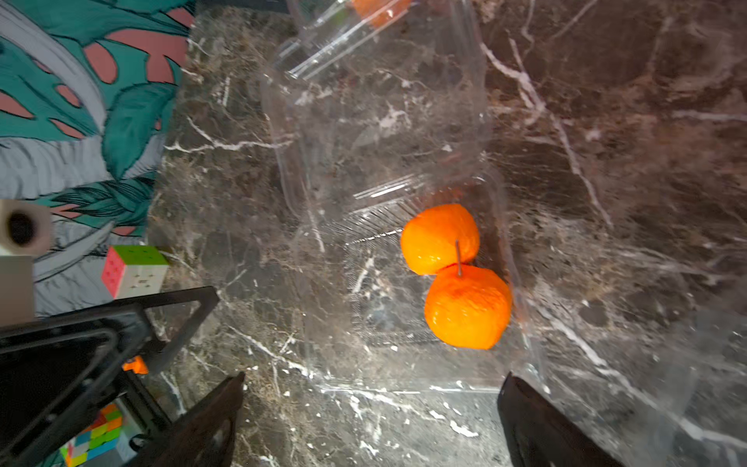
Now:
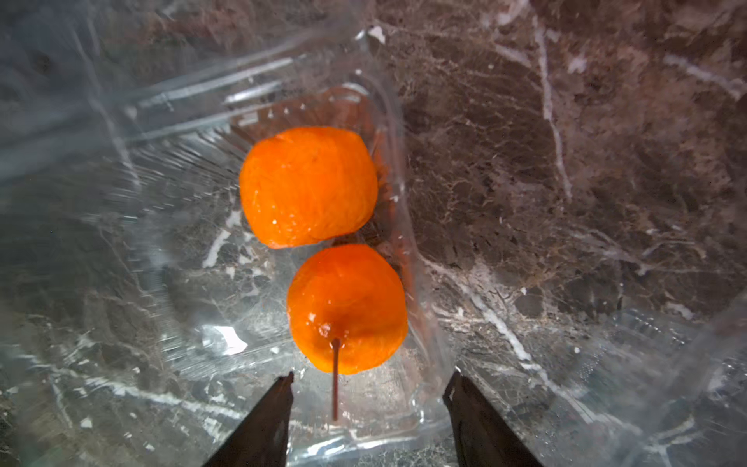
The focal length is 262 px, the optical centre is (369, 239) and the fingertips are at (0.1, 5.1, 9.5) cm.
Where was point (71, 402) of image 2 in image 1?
[280, 378]
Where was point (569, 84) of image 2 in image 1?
[589, 148]
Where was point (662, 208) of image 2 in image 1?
[714, 223]
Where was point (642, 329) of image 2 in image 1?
[732, 339]
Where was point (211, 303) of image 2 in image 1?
[356, 315]
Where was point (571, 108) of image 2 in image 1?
[596, 163]
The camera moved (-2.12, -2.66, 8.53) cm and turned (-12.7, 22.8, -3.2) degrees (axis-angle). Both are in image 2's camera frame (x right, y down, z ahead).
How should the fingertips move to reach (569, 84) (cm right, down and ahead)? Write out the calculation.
Same point in image 1: (589, 148)
Lens distortion: small
With the camera's turn undone = (589, 148) rotated by (12.7, -22.8, 3.2) degrees = (466, 113)
Shift in x = 466 - 569 = -103 px
Pixels from centre = 466 - 369 = 97 px
Depth = (focal length × move right - pixels from centre × move ahead) / shift = (262 × (-2.12) - 97 × 8.53) / (-103) = (-555.44 - 827.41) / (-103) = -1382.85 / (-103) = 13.4 cm
Right of the camera ≈ 10.2 cm
Down from the camera ≈ -7.5 cm
From the fingertips = (right, down, depth) - fingertips = (10.2, -7.5, 13.4) - (0.1, 5.1, 9.5) = (10.1, -12.6, 3.9) cm
Between the fingers? no
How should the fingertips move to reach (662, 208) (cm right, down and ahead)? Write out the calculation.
Same point in image 1: (714, 223)
Lens distortion: small
With the camera's turn undone = (714, 223) rotated by (12.7, -22.8, 3.2) degrees = (526, 188)
Shift in x = 526 - 662 = -136 px
Pixels from centre = 526 - 369 = 157 px
Depth = (focal length × move right - pixels from centre × move ahead) / shift = (262 × (-2.12) - 157 × 8.53) / (-136) = (-555.44 - 1339.21) / (-136) = -1894.65 / (-136) = 13.9 cm
Right of the camera = (x - centre x) × depth / focal length = (662 - 369) × 13.9 / 262 = 15.5 cm
Down from the camera = (y - centre y) × depth / focal length = (208 - 239) × 13.9 / 262 = -1.6 cm
From the fingertips = (right, down, depth) - fingertips = (15.5, -1.6, 13.9) - (0.1, 5.1, 9.5) = (15.4, -6.7, 4.4) cm
Between the fingers? no
